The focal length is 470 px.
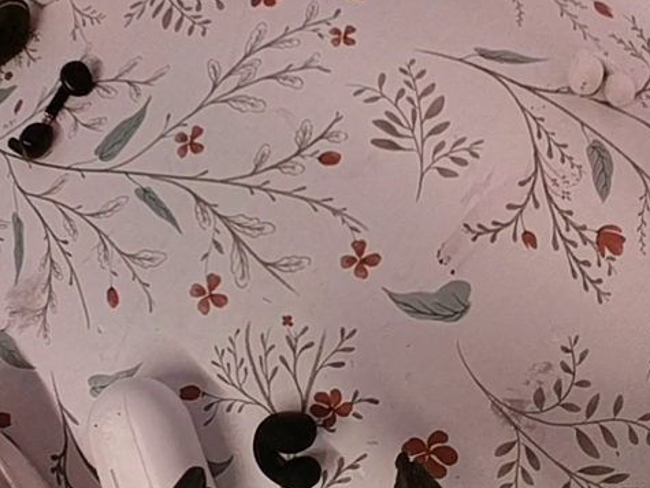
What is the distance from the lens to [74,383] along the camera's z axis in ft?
0.532

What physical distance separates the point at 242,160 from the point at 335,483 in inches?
4.69

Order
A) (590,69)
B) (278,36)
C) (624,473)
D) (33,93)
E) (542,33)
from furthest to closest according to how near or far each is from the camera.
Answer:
(33,93), (278,36), (542,33), (590,69), (624,473)

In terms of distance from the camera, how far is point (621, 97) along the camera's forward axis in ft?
0.471

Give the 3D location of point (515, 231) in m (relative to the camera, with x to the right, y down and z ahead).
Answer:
(0.064, -0.004, 0.148)

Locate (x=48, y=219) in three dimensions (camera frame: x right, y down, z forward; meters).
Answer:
(-0.123, -0.011, 0.183)

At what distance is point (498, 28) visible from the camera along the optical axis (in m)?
0.167

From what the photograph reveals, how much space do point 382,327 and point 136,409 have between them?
83 mm

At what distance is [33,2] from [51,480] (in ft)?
0.888

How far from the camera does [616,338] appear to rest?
133 millimetres

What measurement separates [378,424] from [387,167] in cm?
8.7

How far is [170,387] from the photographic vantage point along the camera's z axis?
0.509ft

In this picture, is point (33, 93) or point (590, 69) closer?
point (590, 69)

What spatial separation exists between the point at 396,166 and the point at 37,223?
0.158 m

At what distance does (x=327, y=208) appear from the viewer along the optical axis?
16.1cm

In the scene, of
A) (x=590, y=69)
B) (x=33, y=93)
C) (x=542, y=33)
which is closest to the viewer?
(x=590, y=69)

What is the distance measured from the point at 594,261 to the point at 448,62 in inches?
3.59

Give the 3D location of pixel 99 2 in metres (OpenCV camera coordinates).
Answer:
(-0.124, -0.136, 0.214)

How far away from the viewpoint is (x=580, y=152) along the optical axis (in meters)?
0.149

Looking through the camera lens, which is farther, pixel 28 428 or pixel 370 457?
pixel 28 428

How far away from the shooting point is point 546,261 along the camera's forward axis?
143 mm

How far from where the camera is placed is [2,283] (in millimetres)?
180

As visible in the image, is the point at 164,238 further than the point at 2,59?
No
